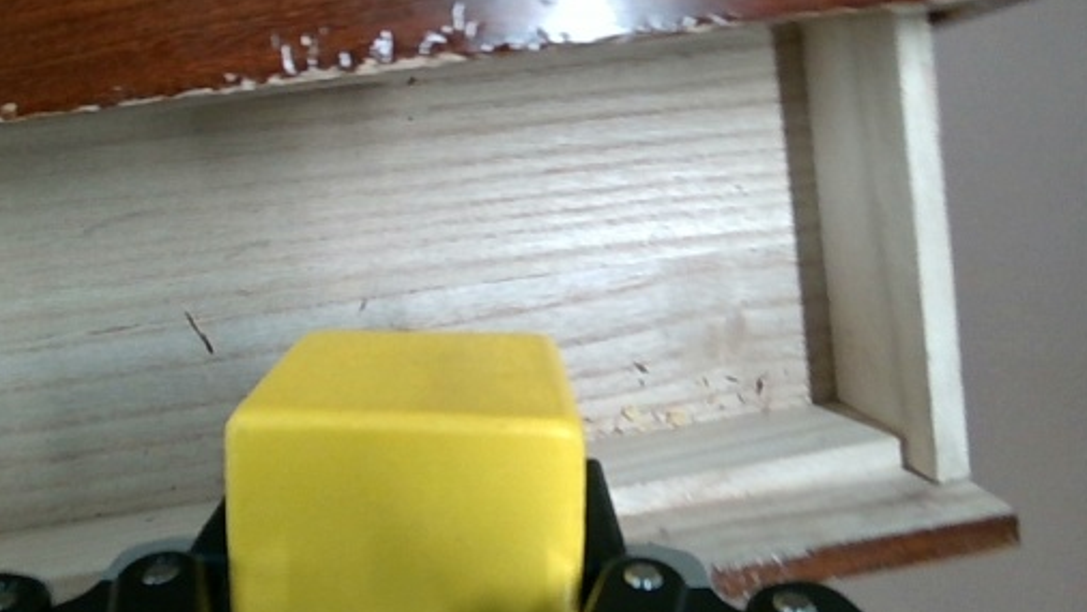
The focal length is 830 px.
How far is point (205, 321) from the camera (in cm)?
25.3
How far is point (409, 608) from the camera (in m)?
0.120
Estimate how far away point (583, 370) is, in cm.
26.6
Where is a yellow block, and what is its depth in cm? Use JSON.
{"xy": [404, 467], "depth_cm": 11.9}
